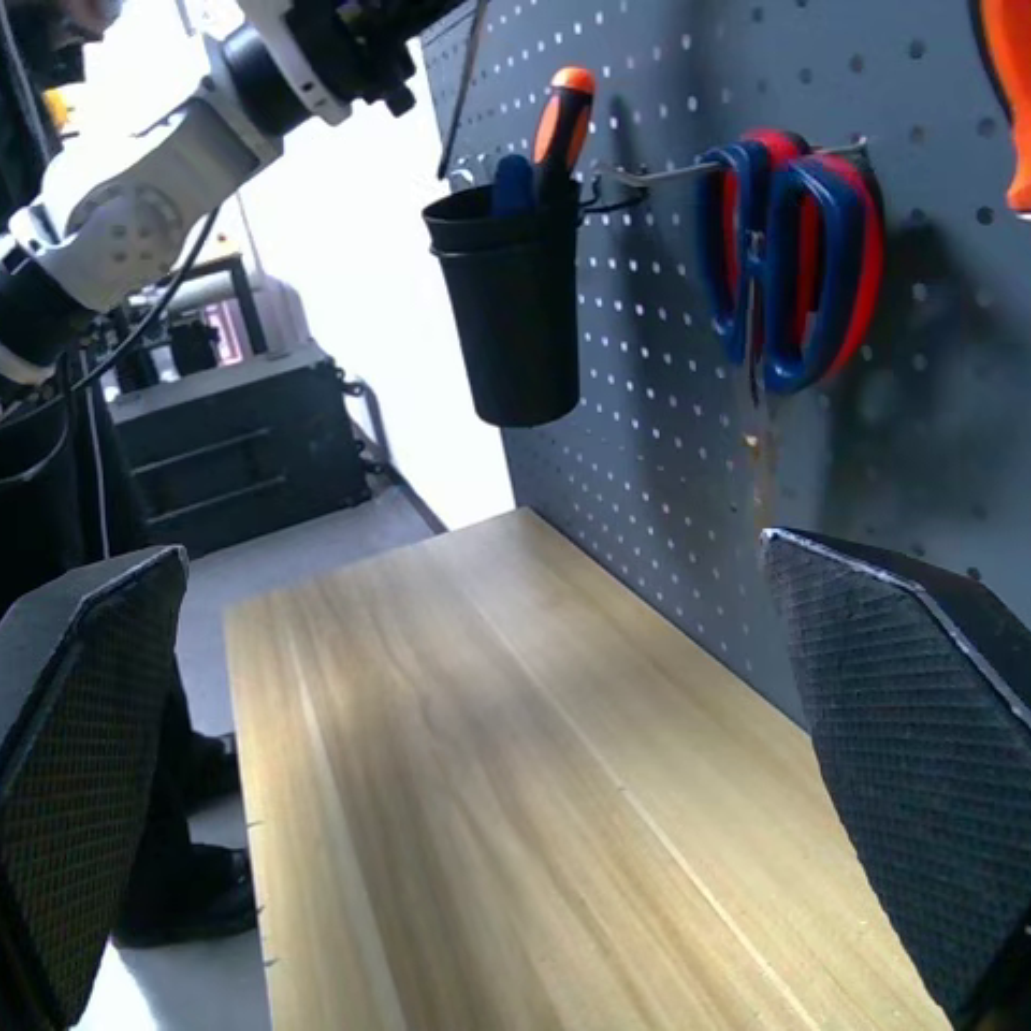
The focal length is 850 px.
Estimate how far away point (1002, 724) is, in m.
0.06
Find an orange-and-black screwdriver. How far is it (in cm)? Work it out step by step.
Pixel: (563, 119)
Opposite edges: (542, 194), (582, 69)
Span in the image = √((582 − 542)² + (194 − 69)²) = 131 px
True span ≈ 5.9 cm
Depth = focal length × true span / span in the image = 850 × 5.9 / 131 = 38.3 cm
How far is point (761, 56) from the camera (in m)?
0.31
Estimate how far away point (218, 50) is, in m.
0.34
